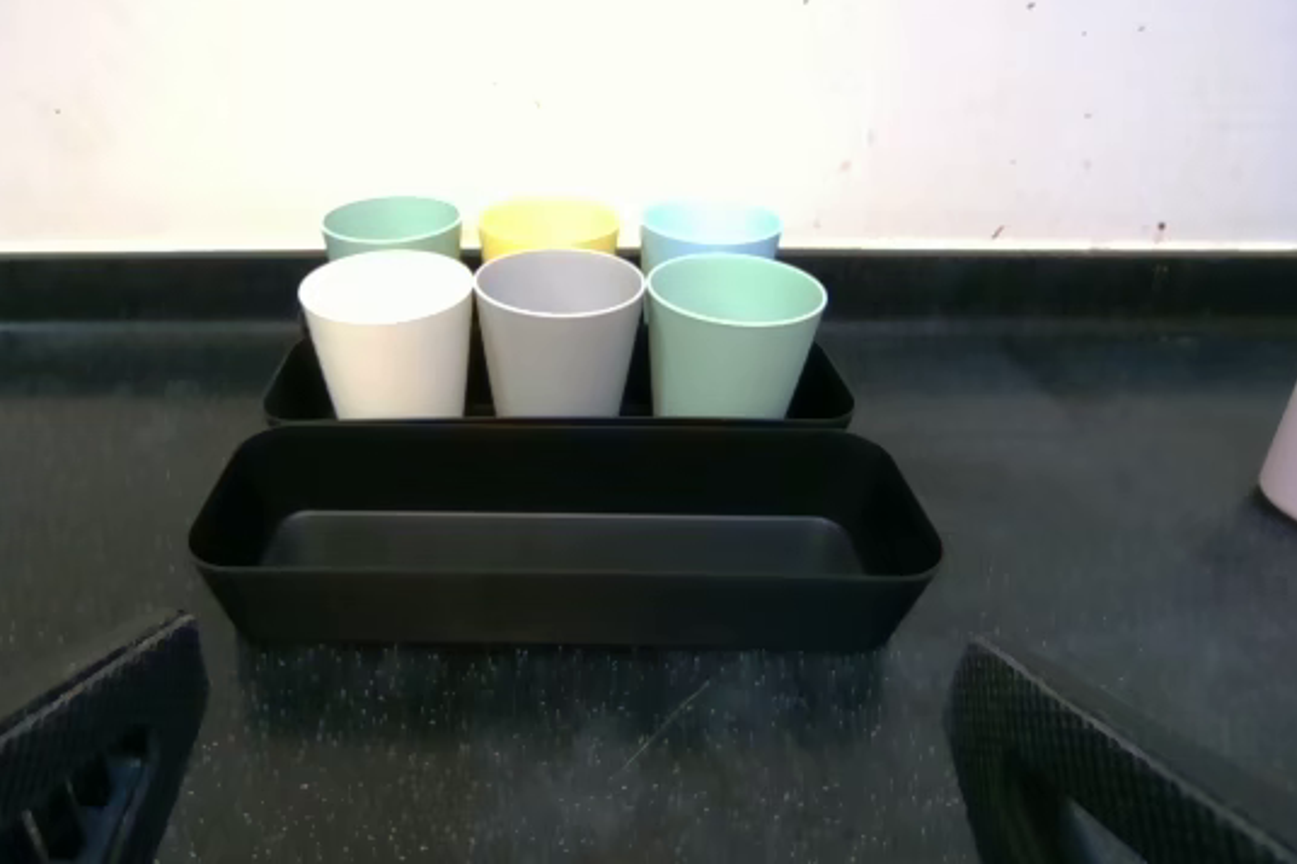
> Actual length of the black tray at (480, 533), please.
0.271 meters
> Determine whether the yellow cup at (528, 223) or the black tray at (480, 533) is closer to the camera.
The black tray
